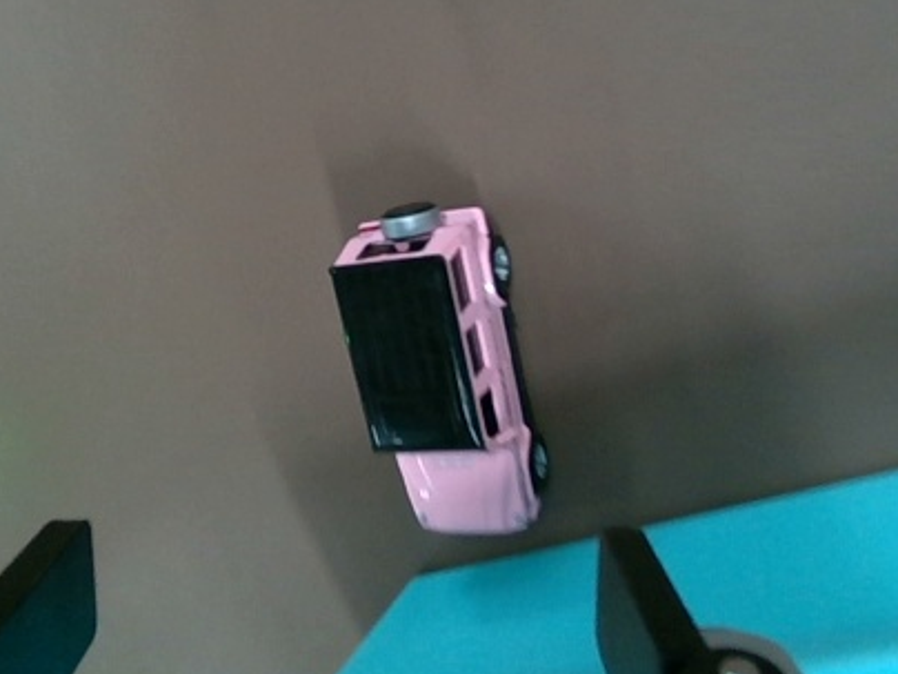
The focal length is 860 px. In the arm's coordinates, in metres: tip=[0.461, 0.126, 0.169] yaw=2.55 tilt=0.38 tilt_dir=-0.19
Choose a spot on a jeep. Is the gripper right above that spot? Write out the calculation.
Jeep: pixel (443, 372)
Going straight down, the gripper lands at: (536, 279)
Gap right in the picture ≈ -0.022 m
Gap up in the picture ≈ -0.022 m
Picture right, in the arm's axes = (cos(yaw), sin(yaw)) = (cos(2.55), sin(2.55)) = (-0.830, 0.558)
Picture up, in the arm's axes = (-sin(yaw), cos(yaw)) = (-0.558, -0.830)
Move = gap right * picture right + gap up * picture up = -0.022 * (-0.830, 0.558) + (-0.022) * (-0.558, -0.830) = (0.031, 0.006) m
New position = tip + move = (0.461, 0.126) + (0.031, 0.006) = (0.492, 0.132) m
Length of the move = sqrt(0.031^2 + 0.006^2) = 0.032 m
Lined up (within 0.02 m)? 0.032 >= 0.02, so no
